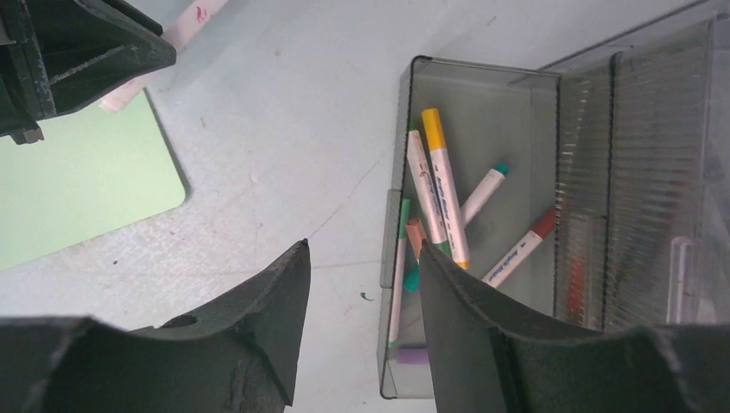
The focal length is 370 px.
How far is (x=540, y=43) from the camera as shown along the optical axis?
289 millimetres

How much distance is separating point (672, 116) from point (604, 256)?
0.267ft

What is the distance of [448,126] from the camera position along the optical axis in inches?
11.54

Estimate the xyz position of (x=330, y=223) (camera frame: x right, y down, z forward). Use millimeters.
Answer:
(-31, 13, 298)

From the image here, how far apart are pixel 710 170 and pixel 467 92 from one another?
0.570 ft

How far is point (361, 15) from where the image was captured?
27.7cm

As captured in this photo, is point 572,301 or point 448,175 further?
point 448,175

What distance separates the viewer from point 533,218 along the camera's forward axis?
1.003 ft

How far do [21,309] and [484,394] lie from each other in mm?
372

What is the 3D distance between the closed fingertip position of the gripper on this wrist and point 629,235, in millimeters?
137

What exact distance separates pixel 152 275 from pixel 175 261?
0.021m

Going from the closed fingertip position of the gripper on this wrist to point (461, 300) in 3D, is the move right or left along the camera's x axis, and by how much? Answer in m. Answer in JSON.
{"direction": "right", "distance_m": 0.024}

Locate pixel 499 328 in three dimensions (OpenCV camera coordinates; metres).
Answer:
(0.024, 0.022, 0.067)

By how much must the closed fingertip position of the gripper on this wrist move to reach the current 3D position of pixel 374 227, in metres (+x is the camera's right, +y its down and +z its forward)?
(0.007, 0.000, 0.152)

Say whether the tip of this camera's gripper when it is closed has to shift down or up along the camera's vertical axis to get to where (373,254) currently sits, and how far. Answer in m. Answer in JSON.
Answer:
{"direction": "down", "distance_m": 0.022}

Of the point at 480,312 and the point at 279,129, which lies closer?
the point at 480,312

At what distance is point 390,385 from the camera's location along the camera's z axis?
0.276 m

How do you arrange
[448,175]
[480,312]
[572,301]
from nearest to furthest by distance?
[480,312] → [572,301] → [448,175]

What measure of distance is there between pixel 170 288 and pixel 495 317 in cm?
29.1

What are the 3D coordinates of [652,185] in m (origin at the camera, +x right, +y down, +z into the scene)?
(0.130, -0.010, 0.168)

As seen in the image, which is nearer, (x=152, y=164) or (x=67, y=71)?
(x=67, y=71)

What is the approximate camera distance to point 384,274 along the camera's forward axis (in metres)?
0.299

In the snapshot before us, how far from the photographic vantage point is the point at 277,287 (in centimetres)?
9.5

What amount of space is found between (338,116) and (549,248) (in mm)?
202

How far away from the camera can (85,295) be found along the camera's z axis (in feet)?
0.958

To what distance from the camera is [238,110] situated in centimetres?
28.0

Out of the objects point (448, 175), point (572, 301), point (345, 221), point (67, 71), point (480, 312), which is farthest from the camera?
point (345, 221)
